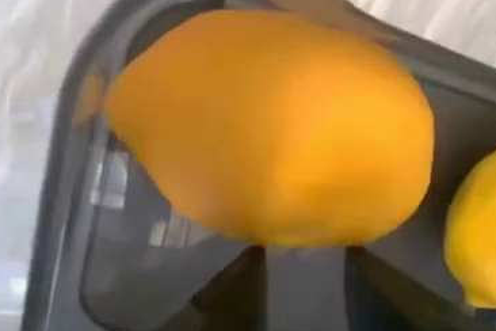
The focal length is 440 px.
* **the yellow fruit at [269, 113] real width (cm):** 5
